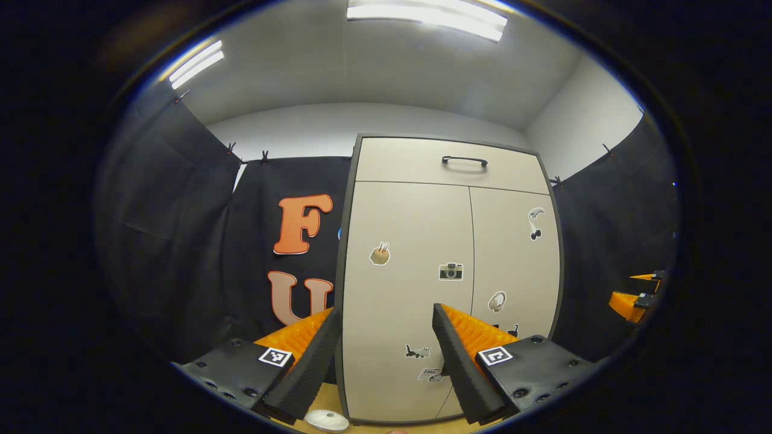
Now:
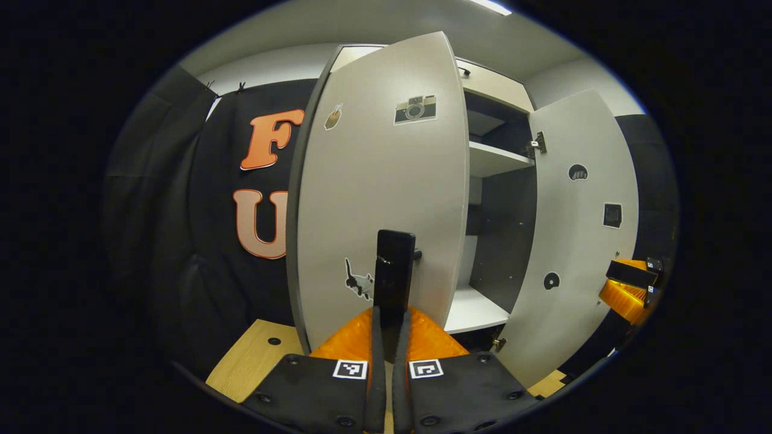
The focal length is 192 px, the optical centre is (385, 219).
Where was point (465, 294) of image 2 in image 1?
hidden
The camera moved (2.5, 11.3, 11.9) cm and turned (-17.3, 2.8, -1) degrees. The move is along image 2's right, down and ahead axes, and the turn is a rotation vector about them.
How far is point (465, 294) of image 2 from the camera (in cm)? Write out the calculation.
In image 1: hidden, so can't triangulate
Depth ≈ 36.9 cm
